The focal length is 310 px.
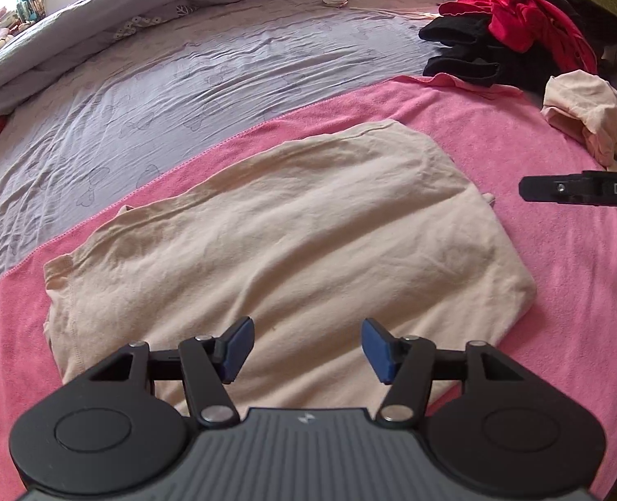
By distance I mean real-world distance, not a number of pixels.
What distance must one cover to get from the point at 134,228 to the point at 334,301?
181 millimetres

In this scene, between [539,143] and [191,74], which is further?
[191,74]

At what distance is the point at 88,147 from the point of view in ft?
1.068

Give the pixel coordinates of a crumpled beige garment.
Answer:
(586, 113)

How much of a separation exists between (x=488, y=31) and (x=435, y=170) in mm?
377

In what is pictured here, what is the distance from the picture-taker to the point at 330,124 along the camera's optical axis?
0.327m

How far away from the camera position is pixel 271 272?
0.213 meters

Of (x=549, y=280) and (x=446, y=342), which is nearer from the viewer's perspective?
(x=446, y=342)

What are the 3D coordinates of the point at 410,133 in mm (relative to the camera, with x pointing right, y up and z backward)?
(106, 122, -288)

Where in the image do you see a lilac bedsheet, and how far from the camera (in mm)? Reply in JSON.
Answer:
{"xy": [165, 92], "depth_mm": 376}

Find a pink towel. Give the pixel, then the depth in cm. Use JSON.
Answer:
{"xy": [533, 149], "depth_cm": 31.2}

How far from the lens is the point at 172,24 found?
20.95 inches

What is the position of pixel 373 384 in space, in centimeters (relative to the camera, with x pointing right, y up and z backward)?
(4.3, -8.8, -18.4)

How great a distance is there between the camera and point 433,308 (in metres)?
0.209

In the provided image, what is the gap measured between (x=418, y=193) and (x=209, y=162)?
209 millimetres

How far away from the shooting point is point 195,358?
0.086m

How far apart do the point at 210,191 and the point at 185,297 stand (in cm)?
10.6

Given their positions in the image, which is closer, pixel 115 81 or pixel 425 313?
pixel 425 313

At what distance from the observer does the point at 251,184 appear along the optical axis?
0.270 metres

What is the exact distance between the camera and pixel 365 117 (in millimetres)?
339
